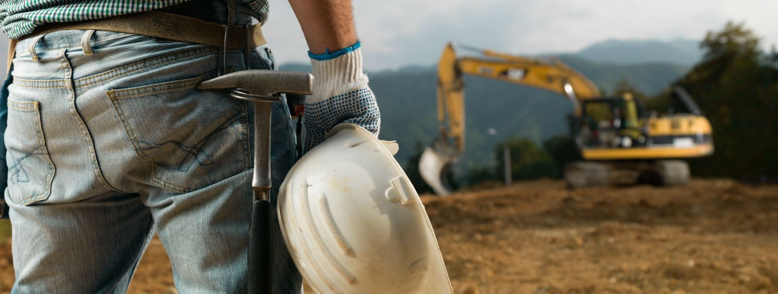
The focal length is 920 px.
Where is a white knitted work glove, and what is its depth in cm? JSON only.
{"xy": [338, 95], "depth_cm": 111.6}
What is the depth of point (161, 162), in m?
1.085
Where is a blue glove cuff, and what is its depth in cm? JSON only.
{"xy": [335, 53], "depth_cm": 110.3}
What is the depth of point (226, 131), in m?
1.084
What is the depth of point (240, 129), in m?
1.087
